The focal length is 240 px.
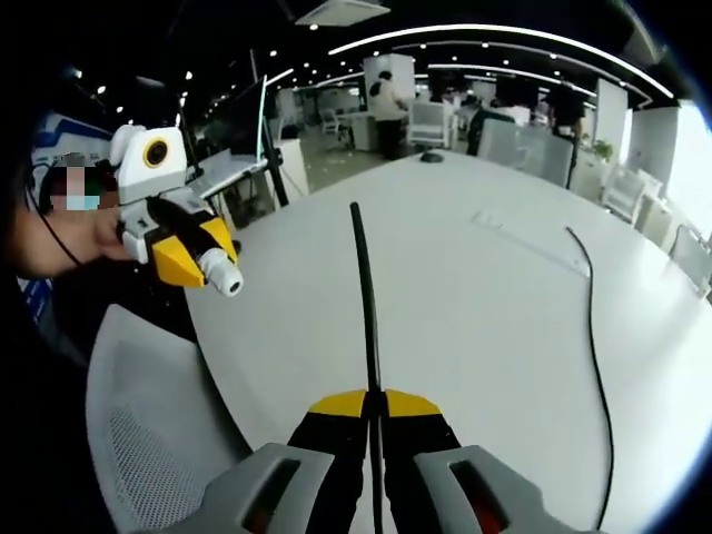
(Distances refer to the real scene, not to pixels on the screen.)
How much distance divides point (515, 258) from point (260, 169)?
624mm

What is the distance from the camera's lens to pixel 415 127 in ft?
7.842

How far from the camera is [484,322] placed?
292 millimetres

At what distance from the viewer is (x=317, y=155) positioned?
3.790 m

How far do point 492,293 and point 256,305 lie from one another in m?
0.375

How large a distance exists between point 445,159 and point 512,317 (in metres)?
0.817

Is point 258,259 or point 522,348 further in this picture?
point 258,259

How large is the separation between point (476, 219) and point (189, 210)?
20.84 inches

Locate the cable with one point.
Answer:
(366, 292)

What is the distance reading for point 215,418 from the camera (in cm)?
21.6

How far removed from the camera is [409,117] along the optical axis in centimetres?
233.4

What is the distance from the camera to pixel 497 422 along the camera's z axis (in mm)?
190

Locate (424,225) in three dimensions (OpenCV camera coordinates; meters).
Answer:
(0.124, -0.108, 0.481)

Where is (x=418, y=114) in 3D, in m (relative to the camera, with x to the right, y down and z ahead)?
(0.625, -1.924, 2.260)

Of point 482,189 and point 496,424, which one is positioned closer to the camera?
point 496,424

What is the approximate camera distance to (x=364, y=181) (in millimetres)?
701

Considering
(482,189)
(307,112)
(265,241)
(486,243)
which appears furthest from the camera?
(307,112)

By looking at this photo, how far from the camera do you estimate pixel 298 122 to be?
412.4 centimetres
